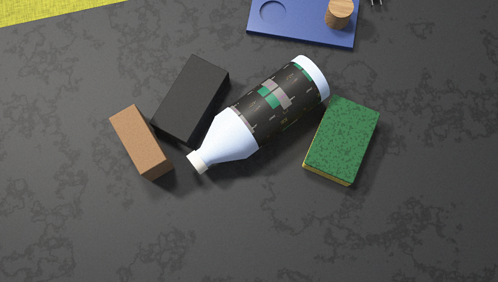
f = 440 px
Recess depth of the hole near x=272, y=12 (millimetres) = 5
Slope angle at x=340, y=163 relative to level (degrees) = 0
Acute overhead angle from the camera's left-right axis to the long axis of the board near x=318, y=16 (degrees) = 11
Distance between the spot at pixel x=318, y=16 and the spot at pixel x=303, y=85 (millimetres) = 145
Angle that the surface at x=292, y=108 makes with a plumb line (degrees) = 46
